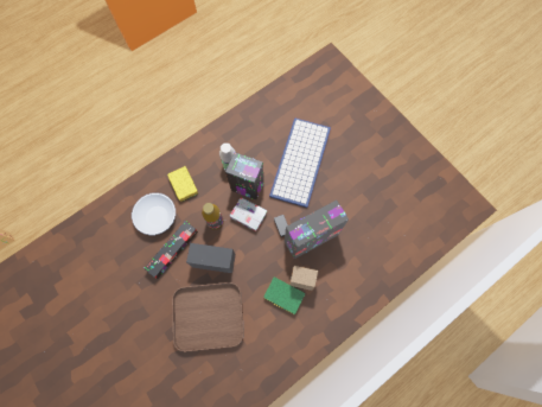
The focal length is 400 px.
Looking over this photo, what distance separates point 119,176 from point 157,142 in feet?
0.908

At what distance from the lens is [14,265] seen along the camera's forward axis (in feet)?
4.132

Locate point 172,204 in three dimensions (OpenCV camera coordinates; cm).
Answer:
(-31.2, 0.4, 127.4)

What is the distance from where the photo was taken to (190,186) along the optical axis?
1.303 meters

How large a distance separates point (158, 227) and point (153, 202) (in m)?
0.084

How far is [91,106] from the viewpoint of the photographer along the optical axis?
2342mm

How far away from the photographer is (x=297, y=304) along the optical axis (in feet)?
3.918

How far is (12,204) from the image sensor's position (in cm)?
216.0

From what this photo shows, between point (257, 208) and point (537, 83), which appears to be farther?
point (537, 83)

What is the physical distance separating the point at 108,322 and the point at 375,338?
30.70 inches

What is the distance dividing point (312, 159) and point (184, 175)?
16.80 inches

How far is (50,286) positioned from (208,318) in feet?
1.639

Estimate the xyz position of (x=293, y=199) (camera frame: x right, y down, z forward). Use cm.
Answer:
(7.3, -1.1, 130.4)

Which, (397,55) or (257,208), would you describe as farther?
(397,55)

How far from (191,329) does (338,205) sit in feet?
1.858

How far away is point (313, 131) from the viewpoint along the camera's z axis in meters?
1.378

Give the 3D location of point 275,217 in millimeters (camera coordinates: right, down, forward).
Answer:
(15, 45, 1277)

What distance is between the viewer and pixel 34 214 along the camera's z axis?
7.032 ft

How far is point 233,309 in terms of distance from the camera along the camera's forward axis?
1.212 metres

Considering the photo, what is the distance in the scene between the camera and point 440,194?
52.10 inches
